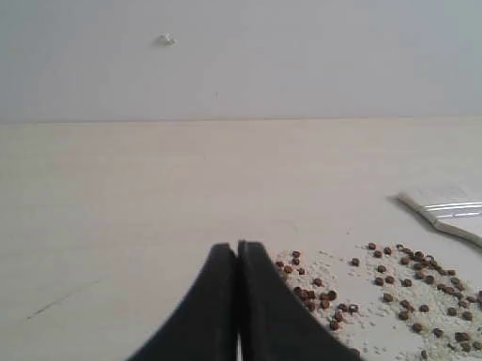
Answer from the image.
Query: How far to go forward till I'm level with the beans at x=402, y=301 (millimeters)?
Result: 246
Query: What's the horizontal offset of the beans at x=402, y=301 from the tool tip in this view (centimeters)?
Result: right: 15.3
